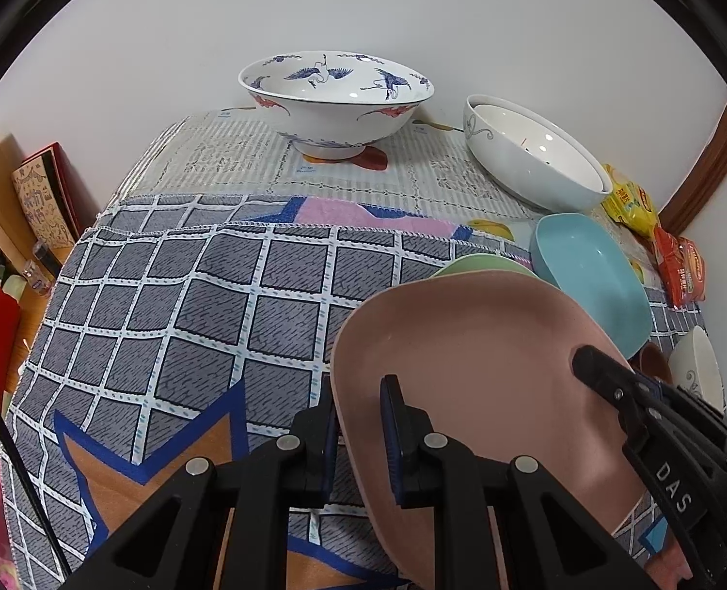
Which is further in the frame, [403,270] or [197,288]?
[403,270]

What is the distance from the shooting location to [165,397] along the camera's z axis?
4.56 inches

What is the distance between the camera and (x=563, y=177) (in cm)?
20.7

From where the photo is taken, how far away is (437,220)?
0.22m

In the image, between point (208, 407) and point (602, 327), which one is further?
point (602, 327)

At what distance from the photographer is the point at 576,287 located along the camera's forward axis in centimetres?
21.9

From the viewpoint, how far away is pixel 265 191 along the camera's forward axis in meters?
0.23

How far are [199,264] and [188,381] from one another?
0.247 feet

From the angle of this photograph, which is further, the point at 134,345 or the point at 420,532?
the point at 134,345

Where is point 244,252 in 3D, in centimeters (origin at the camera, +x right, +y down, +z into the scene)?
(-7.7, -2.8, 18.1)

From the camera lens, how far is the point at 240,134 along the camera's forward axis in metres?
0.28

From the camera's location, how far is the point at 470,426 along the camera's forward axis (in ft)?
0.40

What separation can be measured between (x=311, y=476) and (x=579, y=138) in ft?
1.82

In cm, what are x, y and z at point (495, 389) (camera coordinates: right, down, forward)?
(6.6, 4.6, 13.3)

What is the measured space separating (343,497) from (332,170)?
25.3 cm

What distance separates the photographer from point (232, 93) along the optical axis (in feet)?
0.98

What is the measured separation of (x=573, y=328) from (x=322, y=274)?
15.2 cm

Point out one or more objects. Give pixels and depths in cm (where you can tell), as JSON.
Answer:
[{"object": "green plate", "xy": [481, 264]}, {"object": "light blue plate", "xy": [588, 269], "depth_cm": 23.3}, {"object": "crane-patterned bowl", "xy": [336, 99]}, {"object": "pink plate", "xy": [486, 361], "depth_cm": 14.2}]
